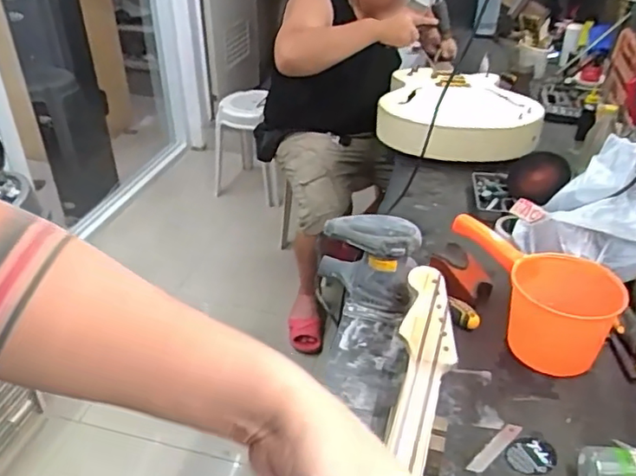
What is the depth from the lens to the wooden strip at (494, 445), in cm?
73.9
